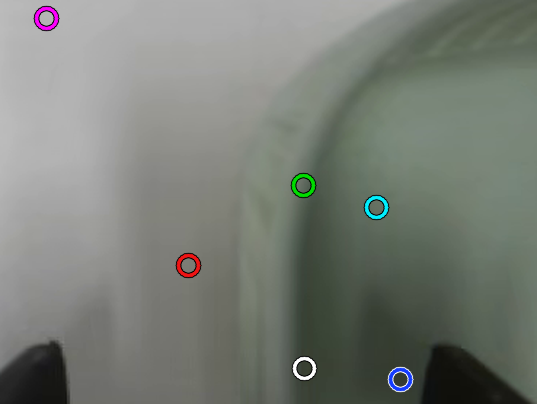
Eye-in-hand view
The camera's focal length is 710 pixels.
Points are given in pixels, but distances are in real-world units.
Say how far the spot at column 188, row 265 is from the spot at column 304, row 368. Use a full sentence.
A straight line from the spot at column 188, row 265 to the spot at column 304, row 368 would be 3.4 cm long.

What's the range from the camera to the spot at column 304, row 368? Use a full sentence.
From the viewpoint of this photo, the spot at column 304, row 368 is 14.0 cm away.

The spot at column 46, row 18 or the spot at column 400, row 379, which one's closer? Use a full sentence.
When the spot at column 400, row 379 and the spot at column 46, row 18 are compared by distance to the camera, the closer is the spot at column 46, row 18.

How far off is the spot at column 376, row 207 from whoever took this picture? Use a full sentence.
Measured from the camera, the spot at column 376, row 207 is 13.6 cm away.

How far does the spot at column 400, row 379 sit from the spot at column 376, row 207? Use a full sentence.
The Euclidean distance from the spot at column 376, row 207 to the spot at column 400, row 379 measures 3.5 cm.

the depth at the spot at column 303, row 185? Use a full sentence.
The distance from the camera to the spot at column 303, row 185 is 13.2 cm.

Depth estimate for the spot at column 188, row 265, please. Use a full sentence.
From the viewpoint of this photo, the spot at column 188, row 265 is 12.5 cm away.

